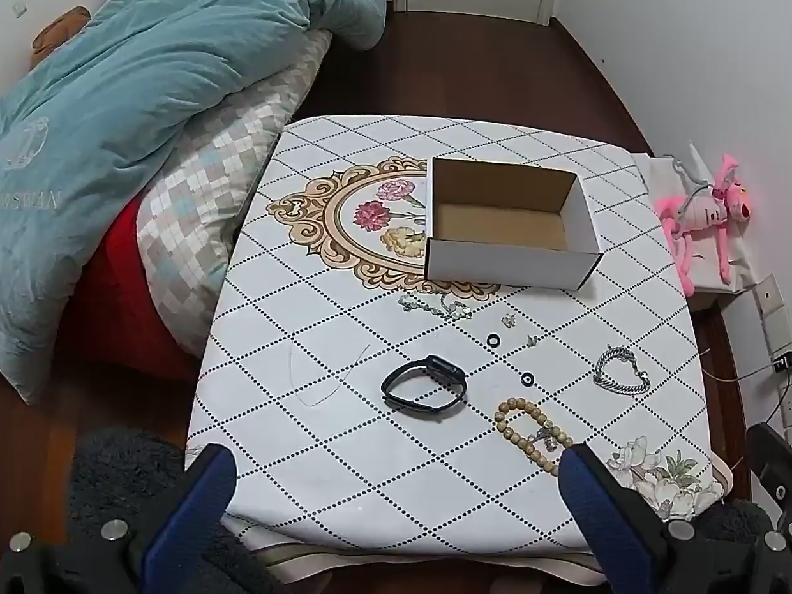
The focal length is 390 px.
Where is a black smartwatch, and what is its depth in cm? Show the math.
Position in the image: (439, 369)
Edge pixels: (385, 400), (464, 373)
Span in pixels = √((464 - 385)² + (400 - 373)²) = 83 px
Actual span ≈ 7.6 cm
Distance = focal length · actual span / span in pixels = 390 · 7.6 / 83 = 35.7 cm
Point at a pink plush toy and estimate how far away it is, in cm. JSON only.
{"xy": [672, 222], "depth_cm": 74.6}
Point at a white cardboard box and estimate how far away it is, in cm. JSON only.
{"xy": [517, 225], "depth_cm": 44.2}
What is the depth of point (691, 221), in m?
0.724
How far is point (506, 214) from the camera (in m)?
0.450
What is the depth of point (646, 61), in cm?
94.2
